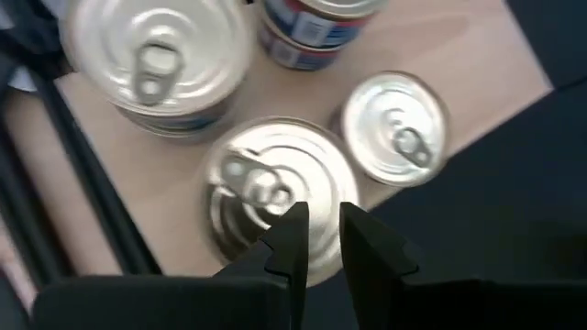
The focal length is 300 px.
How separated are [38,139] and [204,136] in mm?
137

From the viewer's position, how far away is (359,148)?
8.36 inches

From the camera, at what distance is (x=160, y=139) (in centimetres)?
22.1

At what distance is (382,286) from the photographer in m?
0.07

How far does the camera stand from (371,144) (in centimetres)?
21.4

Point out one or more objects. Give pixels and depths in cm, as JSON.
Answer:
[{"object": "pull-tab tin", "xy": [266, 192], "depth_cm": 15.2}]

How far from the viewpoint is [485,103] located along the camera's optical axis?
287 mm

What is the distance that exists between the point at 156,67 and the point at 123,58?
16mm

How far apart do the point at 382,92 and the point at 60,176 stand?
0.26 m

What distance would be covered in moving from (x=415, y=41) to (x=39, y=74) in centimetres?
32.0

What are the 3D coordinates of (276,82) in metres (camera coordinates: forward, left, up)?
(0.247, 0.016, 0.070)

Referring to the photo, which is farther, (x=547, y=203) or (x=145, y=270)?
(x=547, y=203)

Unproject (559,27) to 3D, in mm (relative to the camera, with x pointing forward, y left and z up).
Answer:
(378, -338, 180)

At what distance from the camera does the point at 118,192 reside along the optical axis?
216mm

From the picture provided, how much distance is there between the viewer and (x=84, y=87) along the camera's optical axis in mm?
211

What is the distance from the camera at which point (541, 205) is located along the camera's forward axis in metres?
0.34

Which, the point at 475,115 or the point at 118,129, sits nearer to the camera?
the point at 118,129

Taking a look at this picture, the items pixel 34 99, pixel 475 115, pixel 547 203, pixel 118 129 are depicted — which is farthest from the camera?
pixel 547 203
